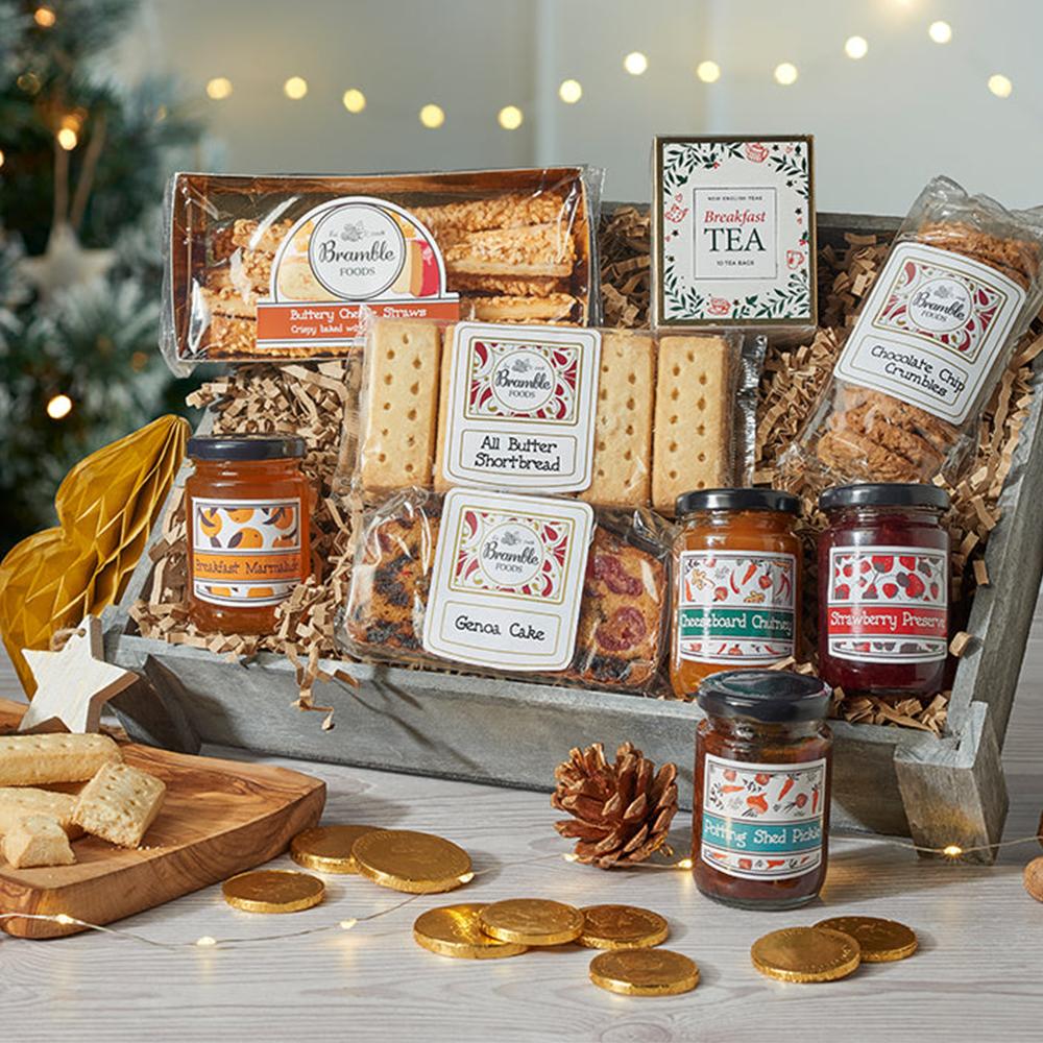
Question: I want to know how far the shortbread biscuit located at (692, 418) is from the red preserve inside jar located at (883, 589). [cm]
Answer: I'd say 13.6 cm.

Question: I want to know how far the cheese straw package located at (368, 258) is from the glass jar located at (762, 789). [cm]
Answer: I'd say 35.6 cm.

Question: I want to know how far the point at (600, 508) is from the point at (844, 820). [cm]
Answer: I'd say 16.1 cm.

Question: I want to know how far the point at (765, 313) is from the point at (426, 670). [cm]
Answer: I'd say 21.7 cm.

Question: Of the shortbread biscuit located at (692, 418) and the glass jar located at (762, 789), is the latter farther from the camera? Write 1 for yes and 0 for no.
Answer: 0

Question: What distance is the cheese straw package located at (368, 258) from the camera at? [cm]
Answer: Around 95.4 cm.

